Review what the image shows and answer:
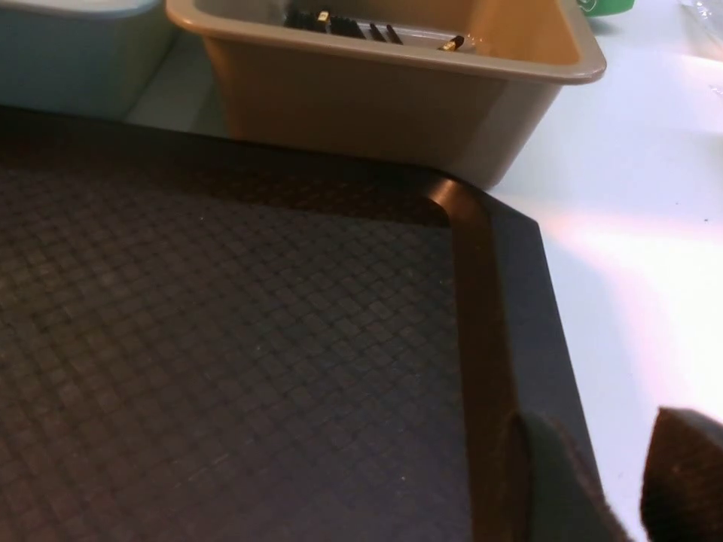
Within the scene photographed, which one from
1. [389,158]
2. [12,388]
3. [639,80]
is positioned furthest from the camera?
[639,80]

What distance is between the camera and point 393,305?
12.80 inches

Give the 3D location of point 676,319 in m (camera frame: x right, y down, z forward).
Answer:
(0.161, 0.025, 0.350)

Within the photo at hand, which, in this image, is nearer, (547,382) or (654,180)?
(547,382)

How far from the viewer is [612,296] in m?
0.358

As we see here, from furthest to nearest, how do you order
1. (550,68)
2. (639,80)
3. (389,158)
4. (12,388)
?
(639,80) → (389,158) → (550,68) → (12,388)

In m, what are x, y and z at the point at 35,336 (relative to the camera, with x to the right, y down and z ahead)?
(-0.137, 0.027, 0.288)

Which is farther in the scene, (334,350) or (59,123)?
(59,123)

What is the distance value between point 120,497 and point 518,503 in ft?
0.627

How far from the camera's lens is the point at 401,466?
10.17 inches

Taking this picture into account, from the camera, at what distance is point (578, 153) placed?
18.42 inches

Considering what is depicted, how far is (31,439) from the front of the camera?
25.0 centimetres

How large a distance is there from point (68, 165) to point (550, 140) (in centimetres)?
31.1

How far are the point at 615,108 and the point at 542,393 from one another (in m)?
0.328

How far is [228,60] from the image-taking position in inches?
13.87

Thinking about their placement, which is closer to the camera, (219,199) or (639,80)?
(219,199)

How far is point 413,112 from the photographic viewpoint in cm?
37.4

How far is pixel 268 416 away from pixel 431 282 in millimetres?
113

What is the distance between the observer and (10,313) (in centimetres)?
29.6

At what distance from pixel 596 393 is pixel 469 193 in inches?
5.31

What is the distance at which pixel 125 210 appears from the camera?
35.7 cm

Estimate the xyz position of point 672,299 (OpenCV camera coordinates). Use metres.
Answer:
(0.163, 0.015, 0.361)

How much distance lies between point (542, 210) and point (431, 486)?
21.5 cm
